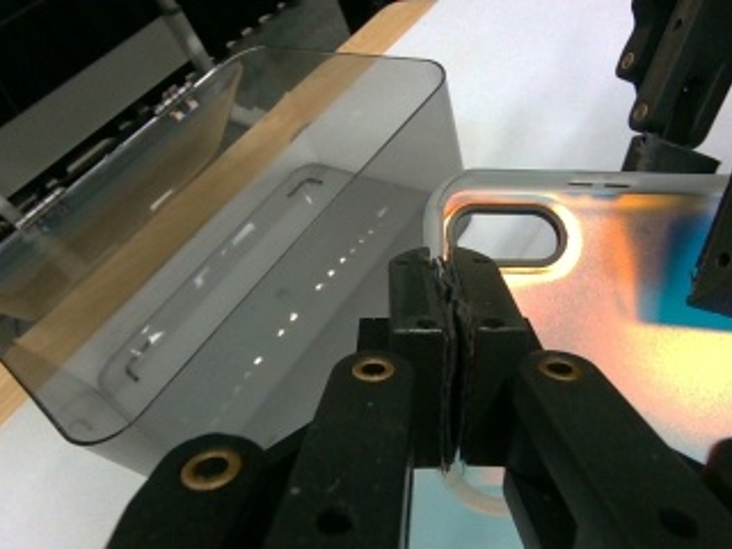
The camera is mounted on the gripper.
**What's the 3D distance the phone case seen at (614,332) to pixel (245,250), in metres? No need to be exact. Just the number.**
0.30

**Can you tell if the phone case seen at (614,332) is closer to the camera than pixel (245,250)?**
yep

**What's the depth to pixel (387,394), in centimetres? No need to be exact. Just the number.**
7

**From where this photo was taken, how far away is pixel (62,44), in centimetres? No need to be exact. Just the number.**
171

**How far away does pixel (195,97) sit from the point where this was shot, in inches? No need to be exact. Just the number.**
13

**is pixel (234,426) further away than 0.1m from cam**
yep

